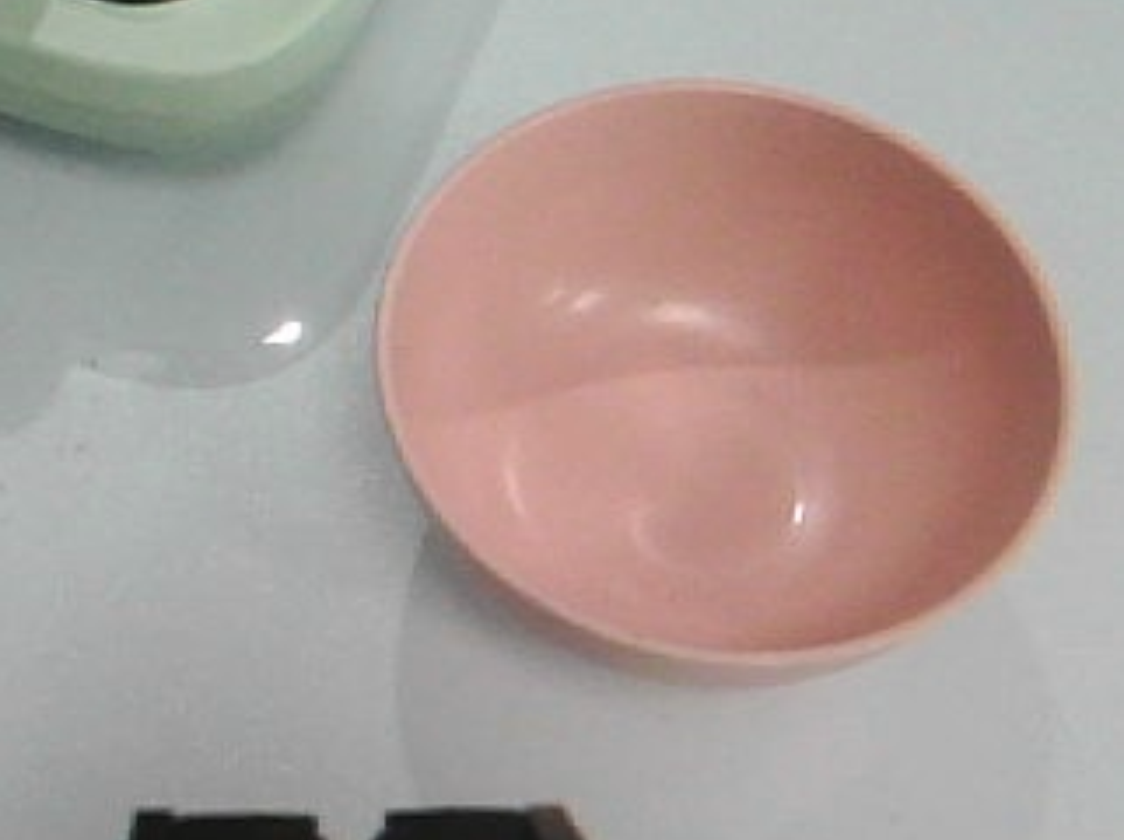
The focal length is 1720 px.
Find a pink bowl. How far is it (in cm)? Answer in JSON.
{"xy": [723, 369], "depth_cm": 38.9}
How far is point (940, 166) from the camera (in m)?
0.367
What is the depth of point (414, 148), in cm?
44.1
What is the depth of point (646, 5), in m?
0.463
